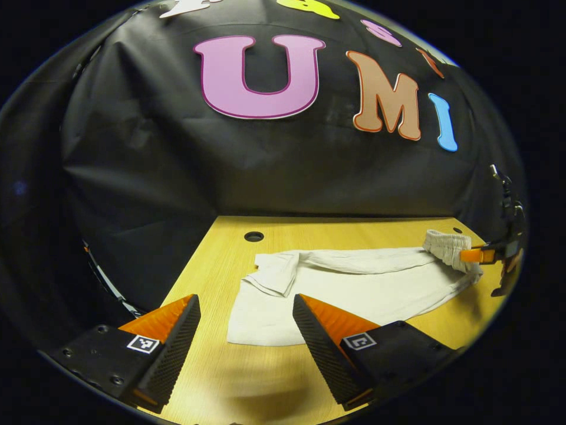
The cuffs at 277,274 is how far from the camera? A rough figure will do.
13in
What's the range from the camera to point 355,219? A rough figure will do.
25in
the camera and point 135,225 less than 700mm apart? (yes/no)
Yes
